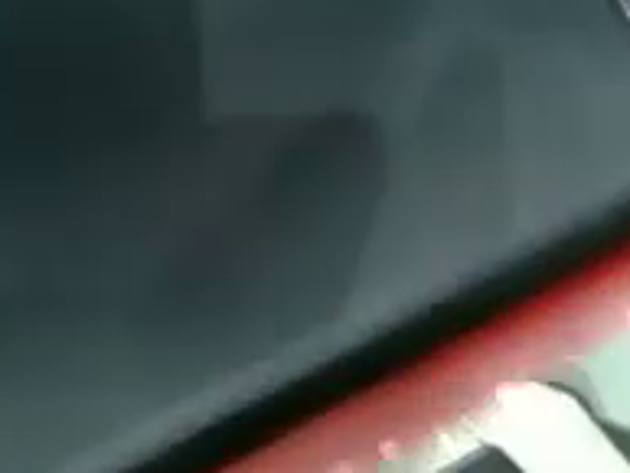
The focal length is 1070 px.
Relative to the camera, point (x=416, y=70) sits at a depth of 17.4 centimeters.
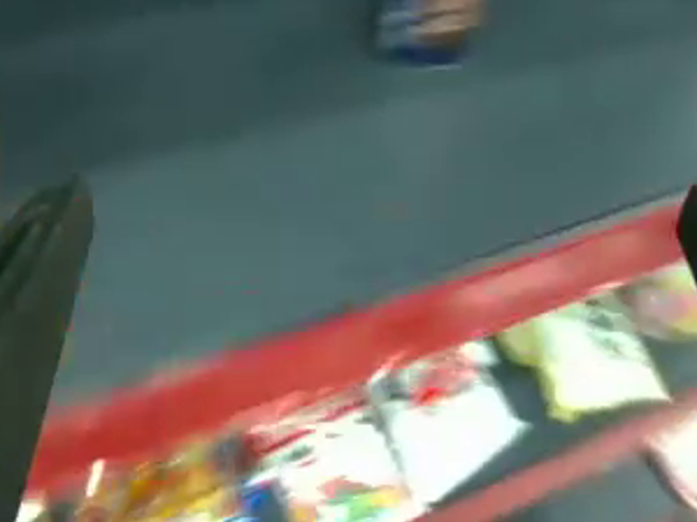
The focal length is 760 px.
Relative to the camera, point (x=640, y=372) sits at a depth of 86.4 centimeters.
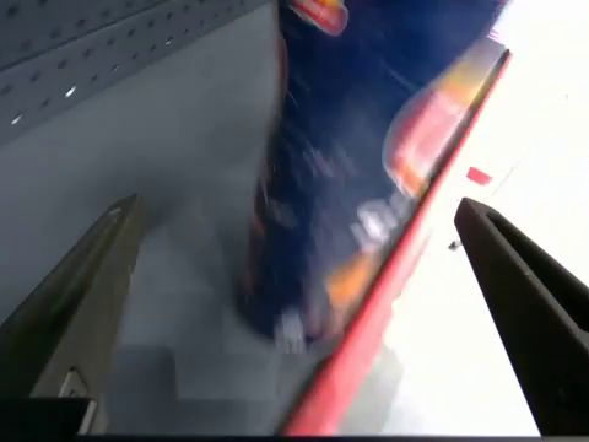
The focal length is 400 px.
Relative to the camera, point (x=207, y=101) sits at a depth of 38.0 centimeters.
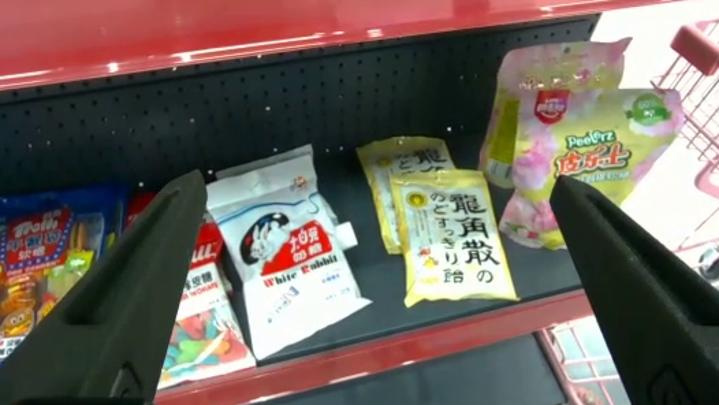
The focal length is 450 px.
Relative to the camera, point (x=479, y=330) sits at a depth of 53.5 centimeters.
